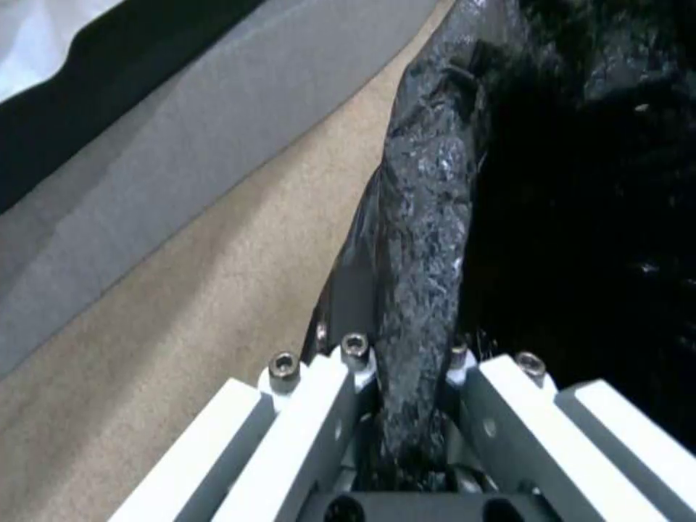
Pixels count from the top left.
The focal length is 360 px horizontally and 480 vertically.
How far is the floor @ column 217, row 290 away from the spot at pixel column 49, row 466? In centimeters, please. Answer in a sentence.
=> I get 22.6 cm.
What distance is the floor @ column 217, row 290 from the camera at? In centimeters, please. Tell me briefly.
=> 48.5 cm, roughly.
Is the distance from the camera to the spot at pixel column 226, row 233 greater than the distance to the spot at pixel column 155, row 335? (Y/N)
=> Y
Estimate how far the spot at pixel column 177, row 68 lies from the spot at pixel column 146, row 175 in the physical scene. In centimeters, please. Tell me briefly.
=> approx 10.8 cm
